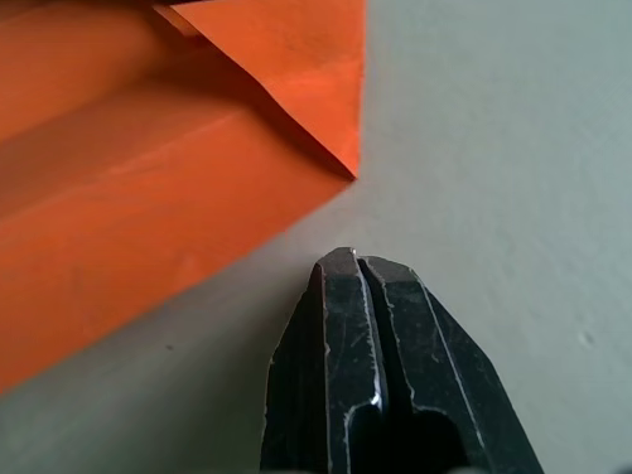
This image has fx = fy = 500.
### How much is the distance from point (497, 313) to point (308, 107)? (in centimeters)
6cm.

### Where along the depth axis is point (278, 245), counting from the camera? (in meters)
0.11m.

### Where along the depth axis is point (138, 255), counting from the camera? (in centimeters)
10cm.

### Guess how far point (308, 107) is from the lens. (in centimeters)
12cm.

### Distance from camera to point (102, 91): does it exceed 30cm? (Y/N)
N.

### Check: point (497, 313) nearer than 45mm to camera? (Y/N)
N.

